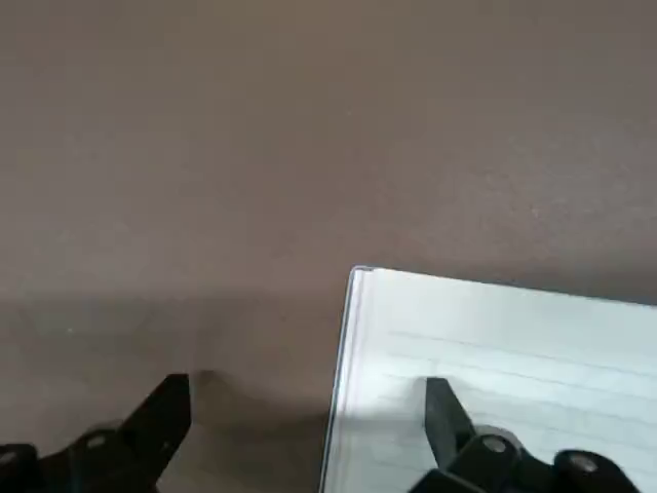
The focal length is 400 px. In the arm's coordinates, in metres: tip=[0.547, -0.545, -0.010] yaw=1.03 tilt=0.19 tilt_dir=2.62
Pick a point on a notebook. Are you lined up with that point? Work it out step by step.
Notebook: pixel (555, 369)
Where the gripper would land: (309, 381)
Gap right in the picture ~ 0.089 m
Gap up in the picture ~ 0.008 m
Picture right, in the arm's axes = (cos(yaw), sin(yaw)) = (cos(1.03), sin(1.03)) = (0.515, 0.857)
Picture up, in the arm's axes = (-sin(yaw), cos(yaw)) = (-0.857, 0.515)
Move = gap right * picture right + gap up * picture up = 0.089 * (0.515, 0.857) + 0.008 * (-0.857, 0.515) = (0.039, 0.080) m
Target = tip + move = (0.547, -0.545) + (0.039, 0.080) = (0.586, -0.465) m
Length of the move = sqrt(0.039**2 + 0.080**2) = 0.089 m
Lined up (within 0.02 m)? 0.089 >= 0.02, so no
